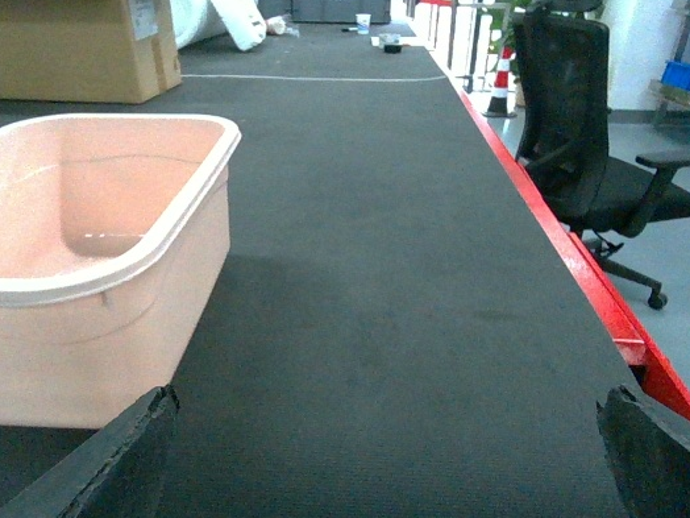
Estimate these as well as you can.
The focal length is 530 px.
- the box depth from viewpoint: 0.304 metres
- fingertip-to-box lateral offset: left by 0.176 metres
